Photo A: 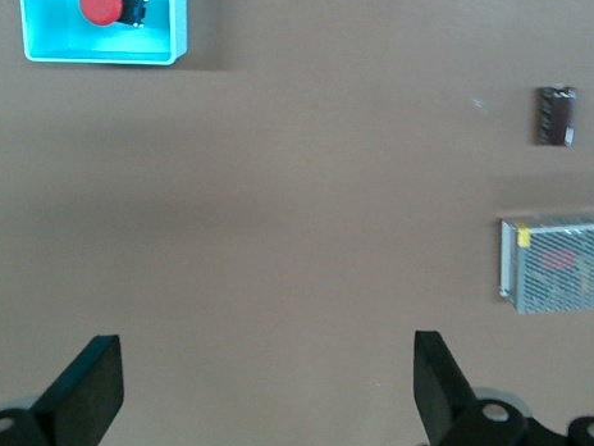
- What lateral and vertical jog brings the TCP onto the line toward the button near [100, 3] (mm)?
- left 173 millimetres, then up 175 millimetres
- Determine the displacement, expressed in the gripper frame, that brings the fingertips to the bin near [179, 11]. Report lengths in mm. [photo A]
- left 110 millimetres, then up 175 millimetres, then forward 336 millimetres
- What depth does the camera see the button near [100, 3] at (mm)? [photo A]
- around 446 millimetres
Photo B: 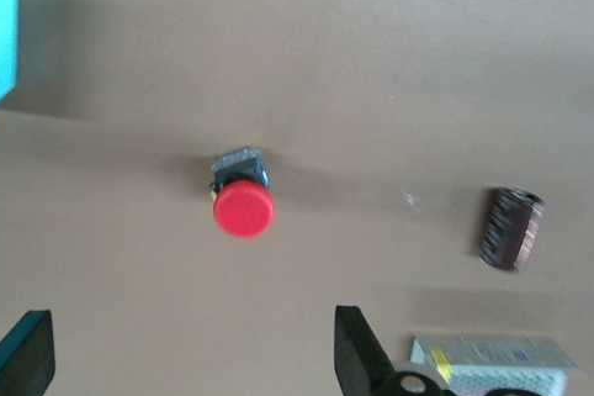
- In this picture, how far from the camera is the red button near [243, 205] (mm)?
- around 301 millimetres
